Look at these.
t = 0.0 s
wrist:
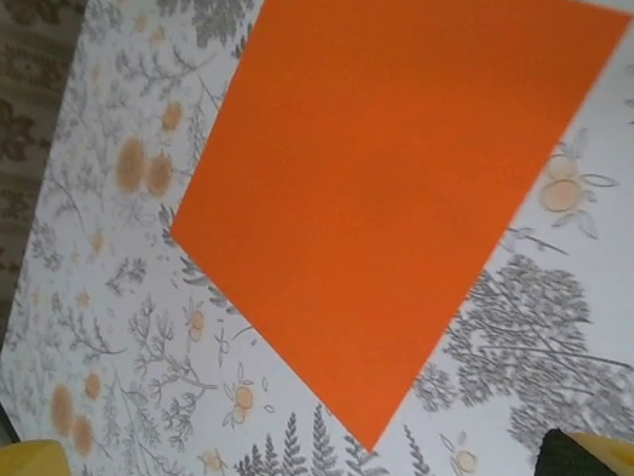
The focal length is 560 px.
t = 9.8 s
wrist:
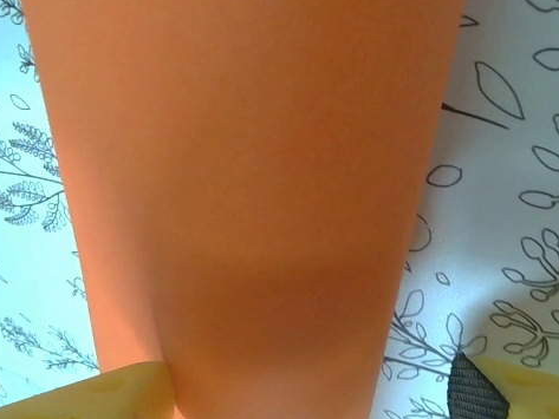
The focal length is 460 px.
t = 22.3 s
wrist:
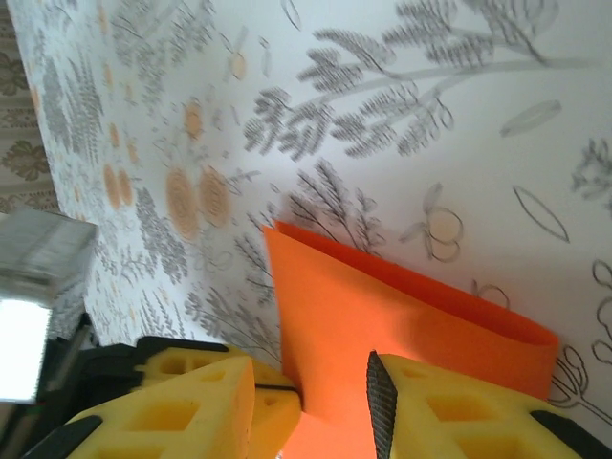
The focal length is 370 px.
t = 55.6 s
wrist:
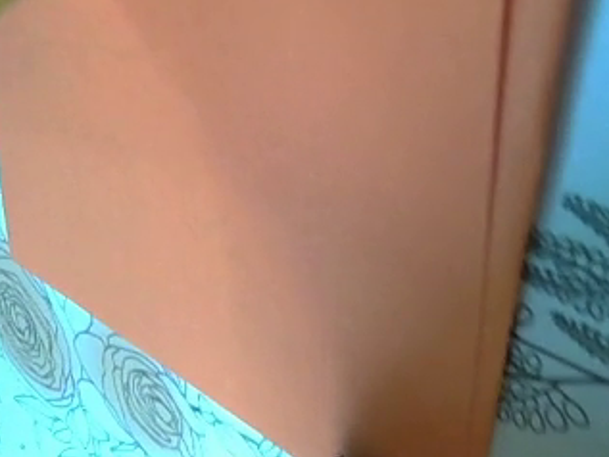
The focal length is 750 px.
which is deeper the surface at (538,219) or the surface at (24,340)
surface at (24,340)
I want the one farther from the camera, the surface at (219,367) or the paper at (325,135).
surface at (219,367)
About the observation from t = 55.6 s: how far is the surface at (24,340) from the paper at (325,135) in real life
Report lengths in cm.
10.7
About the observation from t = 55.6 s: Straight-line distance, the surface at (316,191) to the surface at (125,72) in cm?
3.2
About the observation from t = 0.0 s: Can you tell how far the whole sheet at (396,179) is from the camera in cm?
24.1
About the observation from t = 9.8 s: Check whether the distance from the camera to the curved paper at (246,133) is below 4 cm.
no
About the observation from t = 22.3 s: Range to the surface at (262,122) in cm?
13.7
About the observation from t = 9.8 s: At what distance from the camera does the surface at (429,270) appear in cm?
9.1
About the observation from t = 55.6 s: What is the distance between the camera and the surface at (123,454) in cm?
14.2
